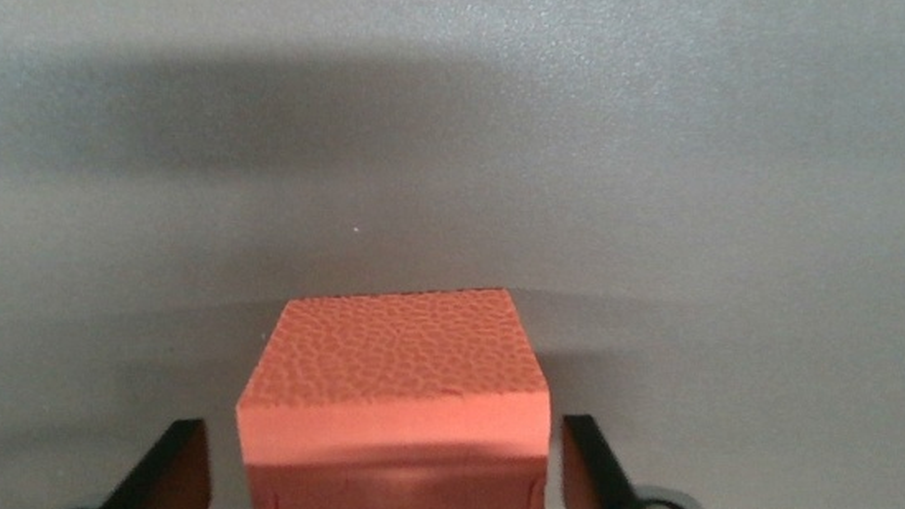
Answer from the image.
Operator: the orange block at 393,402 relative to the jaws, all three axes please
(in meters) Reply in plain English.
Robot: Travel 0.004 meters right, 0.027 meters up and 0.040 meters back.
